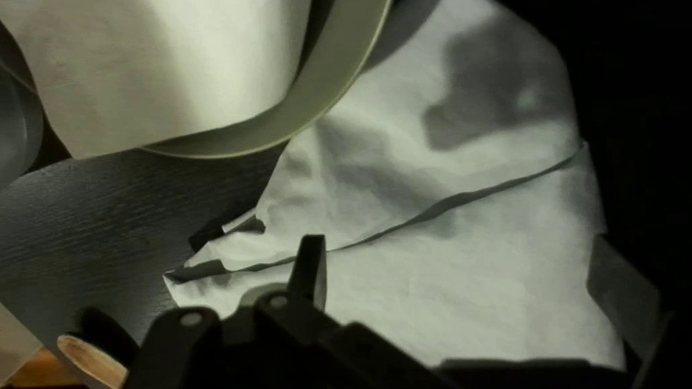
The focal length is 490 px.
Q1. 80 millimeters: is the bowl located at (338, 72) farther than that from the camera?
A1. yes

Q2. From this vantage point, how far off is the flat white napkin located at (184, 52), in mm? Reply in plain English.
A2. Relative to the camera, the flat white napkin located at (184, 52) sits at a depth of 164 millimeters.

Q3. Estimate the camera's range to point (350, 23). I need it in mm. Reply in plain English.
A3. Point (350, 23) appears at a camera distance of 156 millimeters.

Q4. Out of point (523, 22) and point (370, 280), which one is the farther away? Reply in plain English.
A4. Between point (523, 22) and point (370, 280), the greater distance from the camera belongs to point (370, 280).

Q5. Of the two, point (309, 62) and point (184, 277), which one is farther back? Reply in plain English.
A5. Depth comparison of point (309, 62) and point (184, 277): the farther is point (184, 277).

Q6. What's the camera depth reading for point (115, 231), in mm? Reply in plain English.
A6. The depth of point (115, 231) is 319 millimeters.

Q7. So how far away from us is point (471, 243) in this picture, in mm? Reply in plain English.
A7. By my estimate, point (471, 243) is 229 millimeters from the camera.

